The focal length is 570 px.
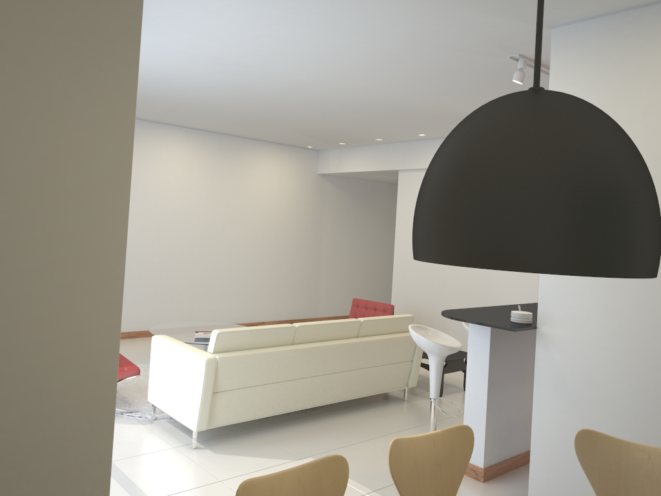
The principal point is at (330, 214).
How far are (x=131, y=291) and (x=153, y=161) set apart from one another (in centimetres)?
193

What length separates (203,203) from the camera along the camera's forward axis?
9027 mm

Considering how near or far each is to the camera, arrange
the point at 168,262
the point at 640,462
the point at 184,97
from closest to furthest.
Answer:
the point at 640,462, the point at 184,97, the point at 168,262

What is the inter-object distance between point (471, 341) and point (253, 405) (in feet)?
6.07

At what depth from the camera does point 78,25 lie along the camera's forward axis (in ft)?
7.24

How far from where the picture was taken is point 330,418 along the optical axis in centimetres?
534

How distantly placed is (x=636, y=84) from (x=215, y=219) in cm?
692

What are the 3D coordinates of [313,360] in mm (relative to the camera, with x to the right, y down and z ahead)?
(-150, 1282, 5025)

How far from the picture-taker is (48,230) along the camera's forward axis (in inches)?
84.6

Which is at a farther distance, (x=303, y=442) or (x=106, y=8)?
(x=303, y=442)

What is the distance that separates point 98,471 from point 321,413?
339 centimetres

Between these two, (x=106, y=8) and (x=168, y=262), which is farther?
(x=168, y=262)

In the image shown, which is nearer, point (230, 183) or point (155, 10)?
point (155, 10)

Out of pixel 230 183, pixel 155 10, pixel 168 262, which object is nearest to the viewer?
pixel 155 10

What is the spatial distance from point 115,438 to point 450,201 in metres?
4.20

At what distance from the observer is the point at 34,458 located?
2.13m

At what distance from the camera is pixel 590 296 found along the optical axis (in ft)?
11.5

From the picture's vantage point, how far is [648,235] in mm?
1234

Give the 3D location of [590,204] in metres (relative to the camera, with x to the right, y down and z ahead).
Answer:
(0.54, -0.02, 1.19)

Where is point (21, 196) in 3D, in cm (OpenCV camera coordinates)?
(-113, -7, 209)

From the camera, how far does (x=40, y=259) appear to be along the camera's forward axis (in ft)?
7.00

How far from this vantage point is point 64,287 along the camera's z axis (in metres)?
2.19

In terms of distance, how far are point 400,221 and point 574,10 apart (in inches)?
226
